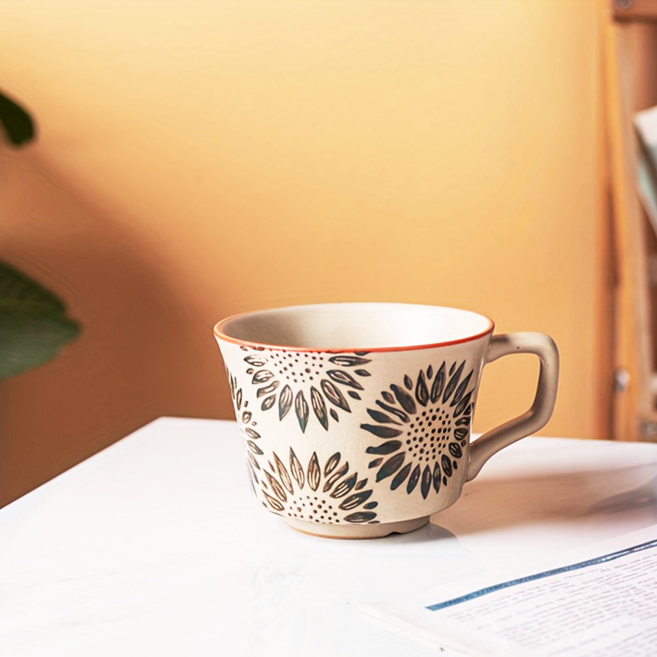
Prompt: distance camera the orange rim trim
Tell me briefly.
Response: Depth: 19.4 in.

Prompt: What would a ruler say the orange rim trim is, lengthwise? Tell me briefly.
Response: About 3.9 in, I think.

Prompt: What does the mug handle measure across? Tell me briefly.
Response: 1.2 in wide.

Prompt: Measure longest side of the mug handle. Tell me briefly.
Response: 2.4 in.

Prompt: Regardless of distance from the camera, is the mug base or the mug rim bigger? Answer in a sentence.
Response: It'd be the mug rim.

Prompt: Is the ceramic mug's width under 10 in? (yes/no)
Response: yes

